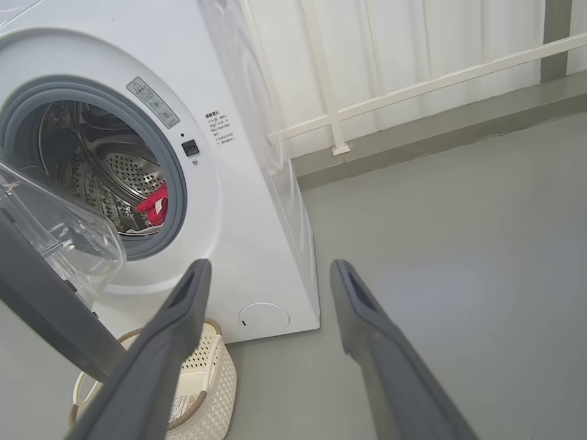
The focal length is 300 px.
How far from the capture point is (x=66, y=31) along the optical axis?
0.334 metres

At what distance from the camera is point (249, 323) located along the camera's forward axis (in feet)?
1.946

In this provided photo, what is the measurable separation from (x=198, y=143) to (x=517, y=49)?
1.245 m

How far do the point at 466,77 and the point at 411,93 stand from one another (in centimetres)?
19.4

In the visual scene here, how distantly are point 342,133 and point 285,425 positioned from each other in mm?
1041

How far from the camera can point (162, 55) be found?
0.350m

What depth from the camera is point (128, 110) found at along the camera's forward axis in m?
0.396

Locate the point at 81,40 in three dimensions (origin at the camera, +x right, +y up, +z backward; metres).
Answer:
(-0.272, 0.232, -0.347)

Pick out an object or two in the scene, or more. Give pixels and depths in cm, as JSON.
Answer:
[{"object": "basket", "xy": [218, 379], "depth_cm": 47.9}, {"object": "white railing", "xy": [422, 87], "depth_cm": 110.7}]

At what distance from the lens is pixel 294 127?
1129 millimetres

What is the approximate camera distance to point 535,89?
1.190 meters

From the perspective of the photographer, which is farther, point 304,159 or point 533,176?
point 304,159

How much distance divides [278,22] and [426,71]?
555 mm

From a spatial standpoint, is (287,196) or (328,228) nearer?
(287,196)

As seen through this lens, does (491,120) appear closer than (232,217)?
No

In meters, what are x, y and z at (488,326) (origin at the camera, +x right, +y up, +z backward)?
(0.331, -0.182, -0.537)

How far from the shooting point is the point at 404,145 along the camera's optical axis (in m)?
1.138

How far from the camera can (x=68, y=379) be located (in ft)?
2.295
